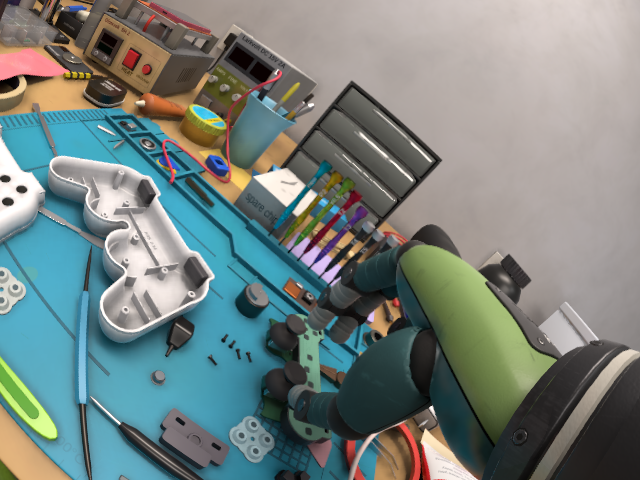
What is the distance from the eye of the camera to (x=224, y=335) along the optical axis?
0.718ft

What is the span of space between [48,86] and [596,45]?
122.8cm

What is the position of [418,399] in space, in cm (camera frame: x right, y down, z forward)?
(3.0, 4.9, 8.8)

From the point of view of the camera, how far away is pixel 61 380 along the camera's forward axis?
114mm

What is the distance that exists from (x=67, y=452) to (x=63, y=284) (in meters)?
0.100

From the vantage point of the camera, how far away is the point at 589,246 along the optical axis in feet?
2.490

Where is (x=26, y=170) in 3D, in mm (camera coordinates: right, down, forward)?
(-230, -54, 174)

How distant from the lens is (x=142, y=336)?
0.559 ft

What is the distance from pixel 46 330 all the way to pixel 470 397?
0.633 feet

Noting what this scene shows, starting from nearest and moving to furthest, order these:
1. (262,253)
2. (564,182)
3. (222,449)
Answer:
(222,449) < (262,253) < (564,182)

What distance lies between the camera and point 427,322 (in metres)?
0.097

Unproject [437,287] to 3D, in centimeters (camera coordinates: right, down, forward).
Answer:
(3.9, 1.6, 10.2)

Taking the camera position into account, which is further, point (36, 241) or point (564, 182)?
point (564, 182)

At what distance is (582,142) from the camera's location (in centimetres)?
67.5

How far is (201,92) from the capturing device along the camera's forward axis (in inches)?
20.34

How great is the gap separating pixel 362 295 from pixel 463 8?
864mm

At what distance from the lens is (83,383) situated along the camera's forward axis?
117 millimetres

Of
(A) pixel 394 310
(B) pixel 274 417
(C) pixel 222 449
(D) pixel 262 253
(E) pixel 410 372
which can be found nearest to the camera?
(E) pixel 410 372

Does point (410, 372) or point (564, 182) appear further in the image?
point (564, 182)

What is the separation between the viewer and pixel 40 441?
8.5cm

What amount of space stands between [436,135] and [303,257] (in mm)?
584

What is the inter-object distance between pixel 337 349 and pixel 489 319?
9.17 inches

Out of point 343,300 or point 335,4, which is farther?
point 335,4
